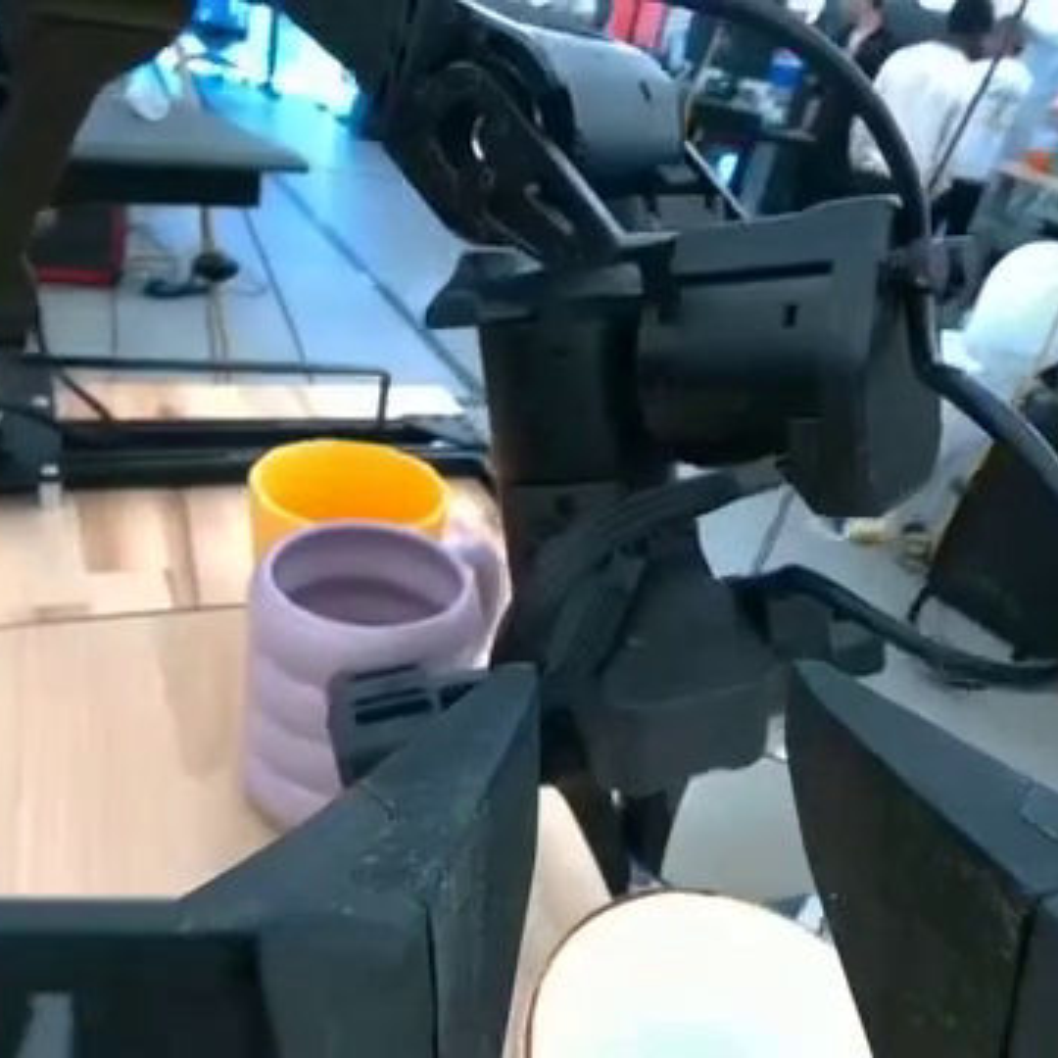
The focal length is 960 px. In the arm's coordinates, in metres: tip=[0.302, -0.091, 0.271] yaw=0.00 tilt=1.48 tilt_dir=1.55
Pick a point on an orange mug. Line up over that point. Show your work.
Orange mug: pixel (327, 480)
Going straight down, the gripper lands: below the picture
Gap right in the picture ≈ -0.109 m
Gap up in the picture ≈ 0.335 m
Picture right, in the arm's axes = (cos(yaw), sin(yaw)) = (cos(0.00), sin(0.00)) = (1.000, 0.000)
Picture up, in the arm's axes = (-sin(yaw), cos(yaw)) = (0.000, 1.000)
Move = gap right × picture right + gap up × picture up = -0.109 × (1.000, 0.000) + 0.335 × (0.000, 1.000) = (-0.109, 0.335) m
New position = tip + move = (0.302, -0.091) + (-0.109, 0.335) = (0.193, 0.244) m
Distance to move = √((-0.109)² + 0.335²) = 0.352 m
Lined up to begin with (within 0.02 m)? 0.352 ≥ 0.02, so no
